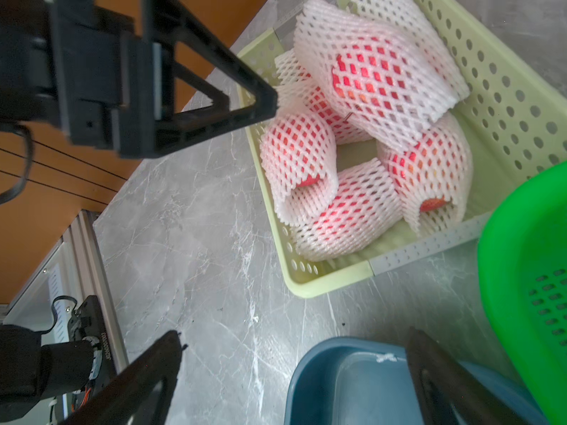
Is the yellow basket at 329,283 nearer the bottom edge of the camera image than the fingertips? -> No
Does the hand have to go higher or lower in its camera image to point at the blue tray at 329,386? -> Down
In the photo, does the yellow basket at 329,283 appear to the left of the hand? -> No
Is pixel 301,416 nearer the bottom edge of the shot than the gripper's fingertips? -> Yes
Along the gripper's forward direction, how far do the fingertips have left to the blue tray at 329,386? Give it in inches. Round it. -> 3 in
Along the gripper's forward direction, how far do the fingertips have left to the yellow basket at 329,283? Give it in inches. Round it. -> 3 in
